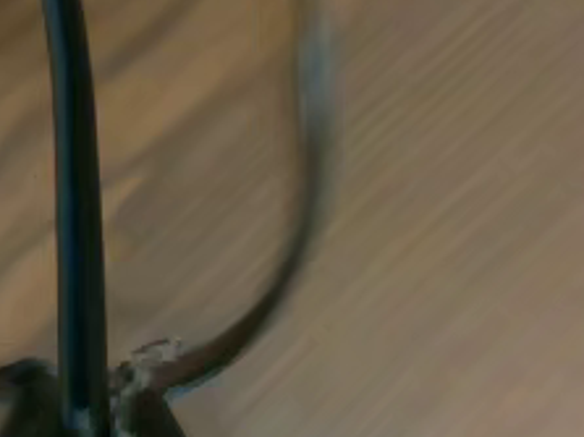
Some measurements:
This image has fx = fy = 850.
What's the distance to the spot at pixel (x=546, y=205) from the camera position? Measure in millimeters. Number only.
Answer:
285
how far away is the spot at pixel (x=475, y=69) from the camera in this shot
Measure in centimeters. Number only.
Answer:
28.4
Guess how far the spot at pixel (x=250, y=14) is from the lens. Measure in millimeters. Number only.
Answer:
267
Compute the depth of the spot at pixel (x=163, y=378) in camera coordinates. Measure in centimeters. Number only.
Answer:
24.6
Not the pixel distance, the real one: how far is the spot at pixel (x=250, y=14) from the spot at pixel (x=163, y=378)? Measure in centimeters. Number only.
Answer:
11.4
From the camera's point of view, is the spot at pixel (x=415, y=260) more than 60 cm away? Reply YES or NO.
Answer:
NO
